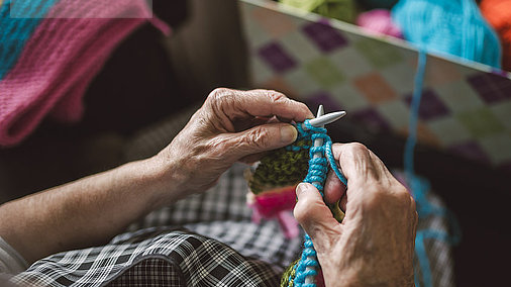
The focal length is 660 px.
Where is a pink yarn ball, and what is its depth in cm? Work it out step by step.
Location: (379, 22)
Endpoints: (359, 15), (401, 31)
Span in pixels = √((401 - 359)² + (31 - 15)²) = 45 px
Physical span ≈ 4.7 cm
Distance from the camera = focal length · physical span / span in pixels = 660 · 4.7 / 45 = 68.9 cm
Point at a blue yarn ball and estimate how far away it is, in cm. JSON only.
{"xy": [446, 21], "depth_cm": 65.1}
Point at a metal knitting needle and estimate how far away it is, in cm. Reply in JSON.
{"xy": [317, 144], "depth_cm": 47.5}
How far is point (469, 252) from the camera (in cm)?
79.6
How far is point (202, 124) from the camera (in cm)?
49.9
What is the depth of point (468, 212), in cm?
79.7
